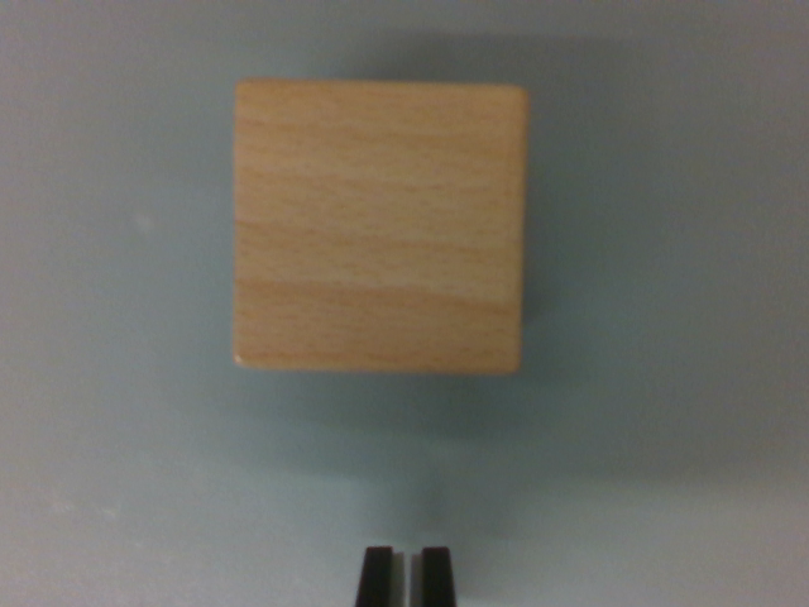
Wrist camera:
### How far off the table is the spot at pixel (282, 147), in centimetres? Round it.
Relative to the table, the height of the spot at pixel (282, 147) is 4 cm.

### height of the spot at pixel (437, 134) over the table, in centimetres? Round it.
Relative to the table, the height of the spot at pixel (437, 134) is 4 cm.

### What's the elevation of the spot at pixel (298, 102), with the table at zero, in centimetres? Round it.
Measured up from the table, the spot at pixel (298, 102) is at 4 cm.

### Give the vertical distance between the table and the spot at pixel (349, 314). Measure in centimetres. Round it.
The spot at pixel (349, 314) is 4 cm above the table.

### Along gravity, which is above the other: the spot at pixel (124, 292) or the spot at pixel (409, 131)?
The one that's higher is the spot at pixel (409, 131).

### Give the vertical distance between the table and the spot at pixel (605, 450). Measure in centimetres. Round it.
Relative to the table, the height of the spot at pixel (605, 450) is 0 cm.

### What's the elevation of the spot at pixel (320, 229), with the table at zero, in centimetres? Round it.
Measured up from the table, the spot at pixel (320, 229) is at 4 cm.

